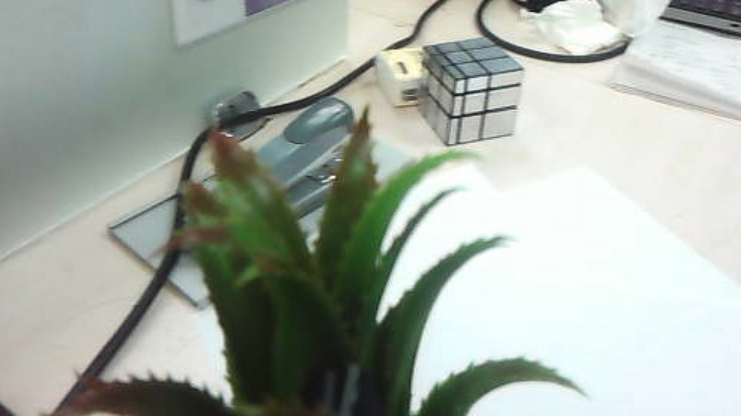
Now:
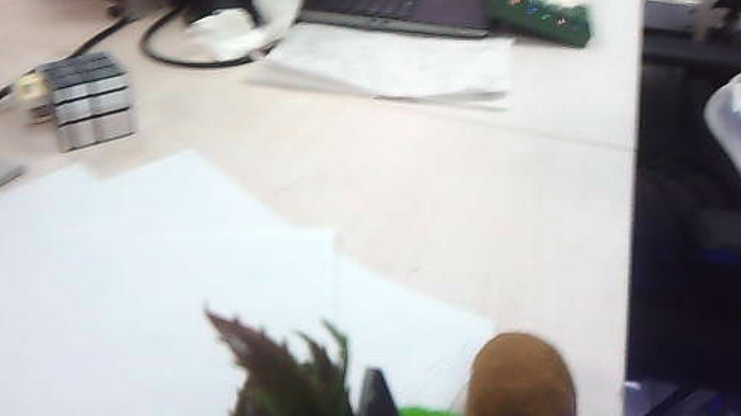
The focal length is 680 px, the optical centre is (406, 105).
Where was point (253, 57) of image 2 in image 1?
[609, 55]
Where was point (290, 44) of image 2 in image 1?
[645, 43]
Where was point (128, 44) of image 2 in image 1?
[466, 22]
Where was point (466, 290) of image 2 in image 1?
out of view
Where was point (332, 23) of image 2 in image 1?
[682, 21]
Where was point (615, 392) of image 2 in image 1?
out of view
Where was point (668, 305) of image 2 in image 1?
out of view
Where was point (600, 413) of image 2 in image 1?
out of view
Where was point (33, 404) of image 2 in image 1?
out of view
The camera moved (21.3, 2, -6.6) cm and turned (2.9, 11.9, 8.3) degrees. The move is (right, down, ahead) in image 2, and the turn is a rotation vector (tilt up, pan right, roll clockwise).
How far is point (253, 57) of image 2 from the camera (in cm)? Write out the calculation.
Match in image 1: (609, 55)
Lens distortion: small
Without the rotation = (609, 55) rotated by (-2.9, -11.9, -8.3) degrees = (456, 73)
Shift in x = 456 - 253 = 203 px
Pixels from centre = 456 - 406 = 50 px
Depth = (focal length * move right - pixels from centre * move ahead) / shift = (680 * 21.3 - 50 * (-6.6)) / 203 = (14484 - (-330)) / 203 = 14814 / 203 = 73.0 cm
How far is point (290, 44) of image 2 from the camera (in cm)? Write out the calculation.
Match in image 1: (645, 43)
Lens distortion: small
Without the rotation = (645, 43) rotated by (-2.9, -11.9, -8.3) degrees = (487, 58)
Shift in x = 487 - 290 = 197 px
Pixels from centre = 487 - 406 = 81 px
Depth = (focal length * move right - pixels from centre * move ahead) / shift = (680 * 21.3 - 81 * (-6.6)) / 197 = (14484 - (-534.6)) / 197 = 15018.6 / 197 = 76.2 cm
